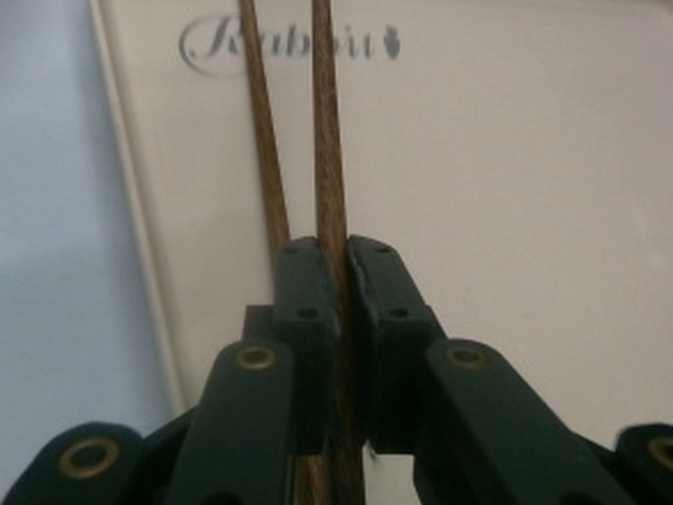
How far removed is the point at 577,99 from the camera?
0.865 ft

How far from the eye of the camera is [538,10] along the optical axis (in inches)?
11.22

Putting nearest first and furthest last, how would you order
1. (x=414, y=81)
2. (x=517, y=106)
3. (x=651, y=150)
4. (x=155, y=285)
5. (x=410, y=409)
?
(x=410, y=409)
(x=155, y=285)
(x=414, y=81)
(x=517, y=106)
(x=651, y=150)

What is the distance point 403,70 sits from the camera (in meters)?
0.22

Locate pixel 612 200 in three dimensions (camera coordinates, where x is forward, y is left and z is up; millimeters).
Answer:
(241, -125, 24)

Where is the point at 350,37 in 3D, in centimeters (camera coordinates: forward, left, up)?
(21.4, -0.5, 9.2)

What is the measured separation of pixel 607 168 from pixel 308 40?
6.06 inches

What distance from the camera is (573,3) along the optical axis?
0.30 metres

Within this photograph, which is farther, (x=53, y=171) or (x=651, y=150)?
(x=651, y=150)

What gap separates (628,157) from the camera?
0.855 ft

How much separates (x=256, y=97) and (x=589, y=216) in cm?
15.3

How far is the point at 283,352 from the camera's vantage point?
0.223 feet

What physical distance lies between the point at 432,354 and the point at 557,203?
0.583ft

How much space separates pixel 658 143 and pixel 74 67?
0.28 metres

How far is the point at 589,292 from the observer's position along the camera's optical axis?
210mm

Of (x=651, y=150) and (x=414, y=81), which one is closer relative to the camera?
(x=414, y=81)

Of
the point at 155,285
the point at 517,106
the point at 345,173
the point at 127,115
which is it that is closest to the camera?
the point at 155,285

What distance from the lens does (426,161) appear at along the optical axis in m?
0.20

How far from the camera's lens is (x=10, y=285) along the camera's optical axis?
0.403 ft

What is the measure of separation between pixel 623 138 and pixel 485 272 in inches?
5.26

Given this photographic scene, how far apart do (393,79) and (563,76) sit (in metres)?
0.11

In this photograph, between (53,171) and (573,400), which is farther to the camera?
(573,400)

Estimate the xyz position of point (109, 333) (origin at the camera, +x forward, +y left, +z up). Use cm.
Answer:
(12.9, 6.1, -2.2)
